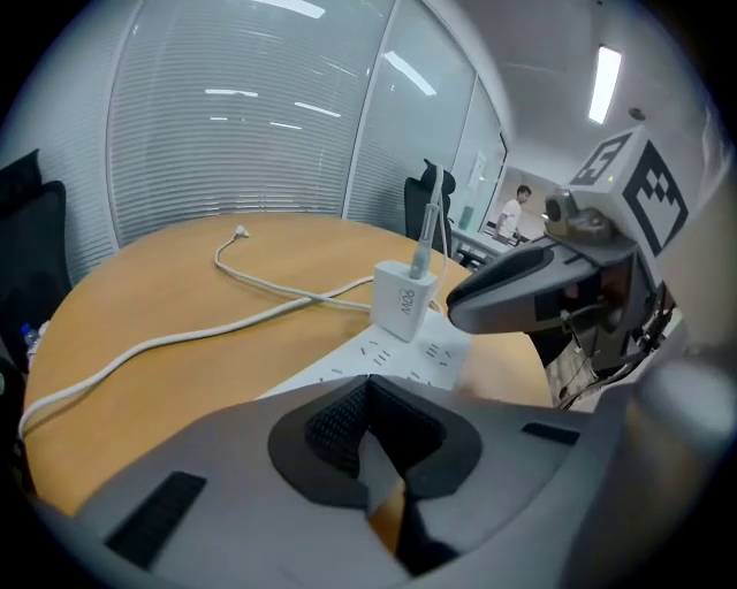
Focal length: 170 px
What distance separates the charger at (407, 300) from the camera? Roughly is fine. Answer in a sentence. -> From the viewpoint of this photo, the charger at (407, 300) is 141 millimeters away.
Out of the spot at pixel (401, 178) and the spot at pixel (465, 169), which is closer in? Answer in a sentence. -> Checking the spot at pixel (401, 178) against the spot at pixel (465, 169), the one with less depth is the spot at pixel (401, 178).
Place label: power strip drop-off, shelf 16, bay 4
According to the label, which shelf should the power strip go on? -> The power strip should go on shelf 16.
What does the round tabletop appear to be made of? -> Wood or wood laminate
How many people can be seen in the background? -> One person
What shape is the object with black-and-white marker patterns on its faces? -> It is shaped like a cube.
